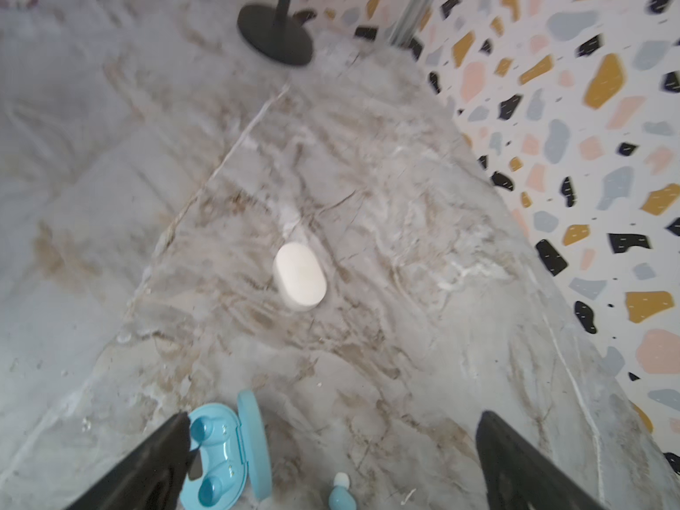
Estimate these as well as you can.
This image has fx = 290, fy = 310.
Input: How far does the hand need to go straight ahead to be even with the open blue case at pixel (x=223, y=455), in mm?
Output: Roughly 55 mm ahead of the tips.
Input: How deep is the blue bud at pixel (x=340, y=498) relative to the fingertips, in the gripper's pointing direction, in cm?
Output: The blue bud at pixel (x=340, y=498): 5.5 cm.
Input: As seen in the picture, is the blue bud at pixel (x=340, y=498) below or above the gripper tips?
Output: In the picture, the blue bud at pixel (x=340, y=498) is below the gripper tips.
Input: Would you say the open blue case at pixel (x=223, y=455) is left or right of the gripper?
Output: I'd say left.
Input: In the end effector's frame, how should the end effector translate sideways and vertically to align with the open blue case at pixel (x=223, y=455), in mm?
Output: The gripper should go 73 mm to the left and 102 mm down.
